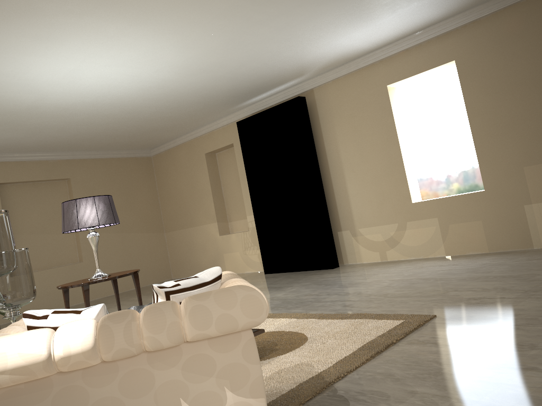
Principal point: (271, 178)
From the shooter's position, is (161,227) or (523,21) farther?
(161,227)

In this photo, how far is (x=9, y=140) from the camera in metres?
6.13

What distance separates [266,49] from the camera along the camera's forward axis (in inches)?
181

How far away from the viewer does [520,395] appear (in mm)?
1556

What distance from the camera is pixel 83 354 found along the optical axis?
4.12ft

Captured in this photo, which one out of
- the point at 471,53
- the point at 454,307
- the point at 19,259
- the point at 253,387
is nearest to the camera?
the point at 253,387

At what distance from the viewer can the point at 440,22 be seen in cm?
475

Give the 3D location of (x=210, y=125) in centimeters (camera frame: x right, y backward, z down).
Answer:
(-93, -729, -82)

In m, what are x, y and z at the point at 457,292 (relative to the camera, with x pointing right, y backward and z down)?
(1.27, -3.21, 0.78)

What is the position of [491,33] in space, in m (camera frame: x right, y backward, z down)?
(2.10, -4.46, -1.38)

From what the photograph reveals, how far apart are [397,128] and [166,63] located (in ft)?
8.47

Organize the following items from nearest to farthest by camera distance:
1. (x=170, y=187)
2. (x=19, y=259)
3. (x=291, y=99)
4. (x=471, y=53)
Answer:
(x=19, y=259), (x=471, y=53), (x=291, y=99), (x=170, y=187)

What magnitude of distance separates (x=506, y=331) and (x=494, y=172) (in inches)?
105

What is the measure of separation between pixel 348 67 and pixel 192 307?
4644 mm

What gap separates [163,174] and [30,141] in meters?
2.41

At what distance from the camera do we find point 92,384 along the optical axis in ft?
4.24

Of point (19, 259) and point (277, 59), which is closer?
point (19, 259)

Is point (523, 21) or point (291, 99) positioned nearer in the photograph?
point (523, 21)

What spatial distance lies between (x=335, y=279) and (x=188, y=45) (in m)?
2.67

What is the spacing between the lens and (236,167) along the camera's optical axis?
735 centimetres

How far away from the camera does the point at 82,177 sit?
754 cm

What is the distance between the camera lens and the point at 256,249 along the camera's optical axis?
22.5 ft

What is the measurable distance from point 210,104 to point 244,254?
230 cm
